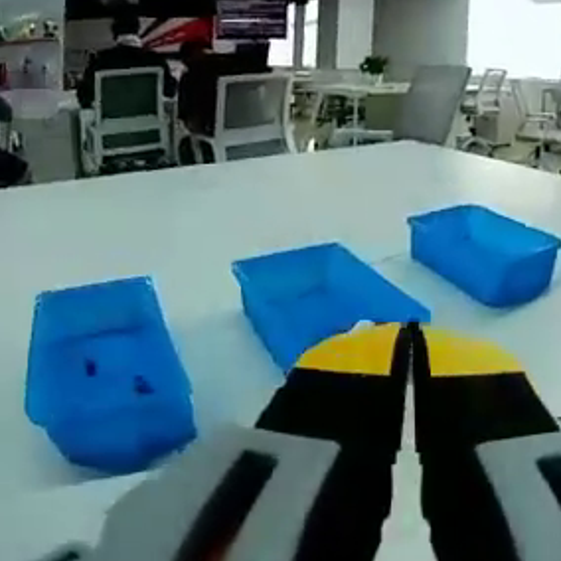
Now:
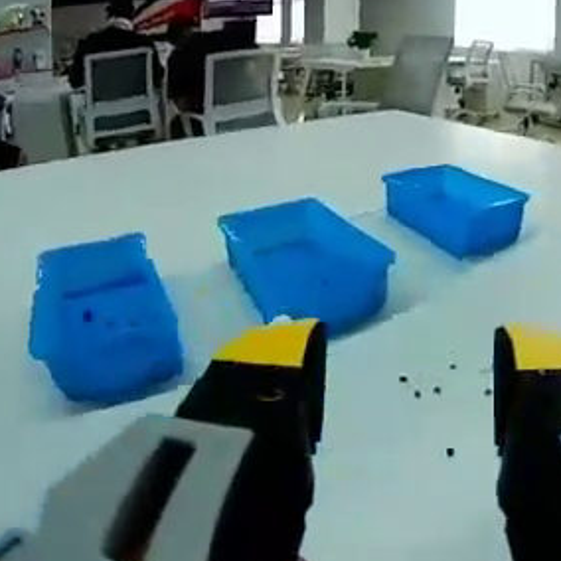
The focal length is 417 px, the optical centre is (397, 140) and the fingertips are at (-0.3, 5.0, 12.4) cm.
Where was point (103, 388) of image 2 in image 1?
[106, 451]
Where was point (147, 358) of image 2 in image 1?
[153, 421]
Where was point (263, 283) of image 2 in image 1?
[283, 337]
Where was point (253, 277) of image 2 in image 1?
[272, 331]
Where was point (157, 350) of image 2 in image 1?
[164, 412]
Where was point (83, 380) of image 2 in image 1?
[84, 441]
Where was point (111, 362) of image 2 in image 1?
[114, 423]
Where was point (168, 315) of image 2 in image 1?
[177, 372]
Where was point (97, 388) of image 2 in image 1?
[99, 451]
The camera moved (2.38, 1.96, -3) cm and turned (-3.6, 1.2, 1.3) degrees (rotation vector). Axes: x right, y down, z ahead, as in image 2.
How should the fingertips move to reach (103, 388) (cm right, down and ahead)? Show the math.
Match in image 1: (106, 451)
Lens distortion: too large to triangulate
Depth by eye ~ 20.8 cm
Right of the camera ~ -21.6 cm
Down from the camera ~ 18.2 cm
Offset = (right, down, depth) - fingertips = (-21.6, 18.2, 20.8) - (-0.3, 5.0, 12.4) = (-21.3, 13.2, 8.4) cm
Would closing now pinch that exact spot? no
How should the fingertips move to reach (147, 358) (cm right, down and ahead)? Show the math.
Match in image 1: (153, 421)
Lens distortion: too large to triangulate
Depth by eye ~ 23.4 cm
Right of the camera ~ -18.3 cm
Down from the camera ~ 16.0 cm
Offset = (right, down, depth) - fingertips = (-18.3, 16.0, 23.4) - (-0.3, 5.0, 12.4) = (-18.0, 11.0, 11.0) cm
Would closing now pinch that exact spot? no
